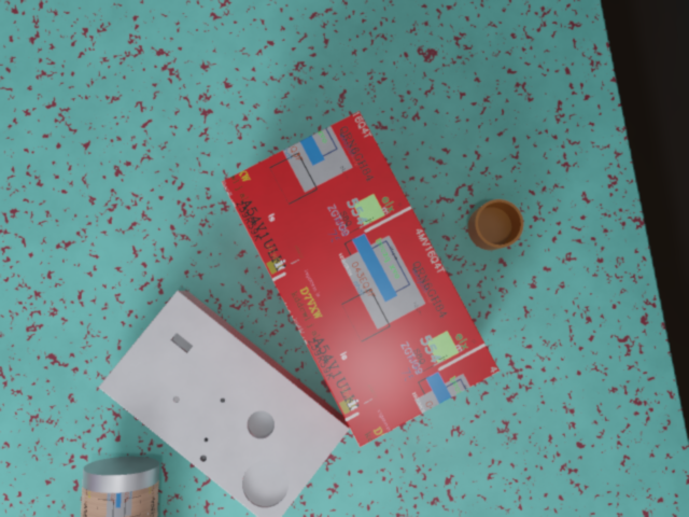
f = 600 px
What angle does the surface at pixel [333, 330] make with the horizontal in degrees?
0
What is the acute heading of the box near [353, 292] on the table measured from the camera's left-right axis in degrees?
62
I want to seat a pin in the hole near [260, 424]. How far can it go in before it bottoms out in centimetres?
0.9
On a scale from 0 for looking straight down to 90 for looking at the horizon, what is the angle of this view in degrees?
4
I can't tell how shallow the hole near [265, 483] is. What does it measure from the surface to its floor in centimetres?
0.4
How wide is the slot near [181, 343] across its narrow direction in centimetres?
0.9
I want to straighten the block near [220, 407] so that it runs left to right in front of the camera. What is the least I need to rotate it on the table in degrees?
38
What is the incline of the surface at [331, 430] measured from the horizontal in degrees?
0
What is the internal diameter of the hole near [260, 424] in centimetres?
2.6
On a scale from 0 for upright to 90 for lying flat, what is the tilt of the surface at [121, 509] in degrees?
70
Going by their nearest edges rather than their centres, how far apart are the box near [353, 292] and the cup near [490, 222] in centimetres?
5.9
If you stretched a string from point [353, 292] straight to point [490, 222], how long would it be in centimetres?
19.1
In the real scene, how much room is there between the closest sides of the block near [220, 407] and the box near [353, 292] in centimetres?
0.5
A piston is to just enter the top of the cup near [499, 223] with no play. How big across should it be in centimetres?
4.2
